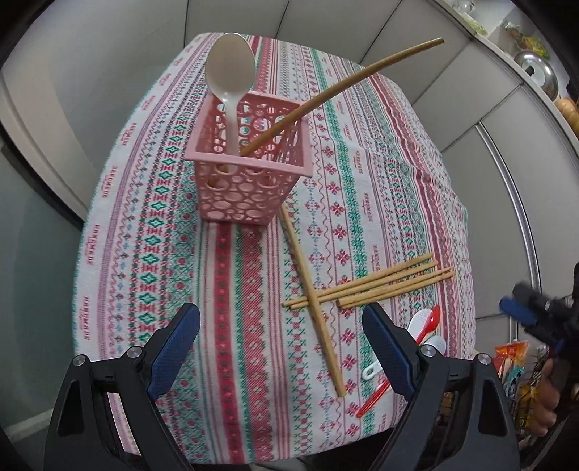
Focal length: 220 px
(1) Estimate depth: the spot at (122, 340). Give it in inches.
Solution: Somewhere near 5.7 in.
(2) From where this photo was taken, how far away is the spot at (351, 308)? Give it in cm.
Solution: The camera is 22.3 cm from the spot at (351, 308).
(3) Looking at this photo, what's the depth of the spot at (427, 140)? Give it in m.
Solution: About 0.408 m from the camera.
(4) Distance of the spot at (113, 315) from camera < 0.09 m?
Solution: No.
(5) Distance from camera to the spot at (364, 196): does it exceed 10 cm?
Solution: Yes.
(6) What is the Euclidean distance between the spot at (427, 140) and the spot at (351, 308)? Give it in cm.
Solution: The distance is about 45.7 cm.
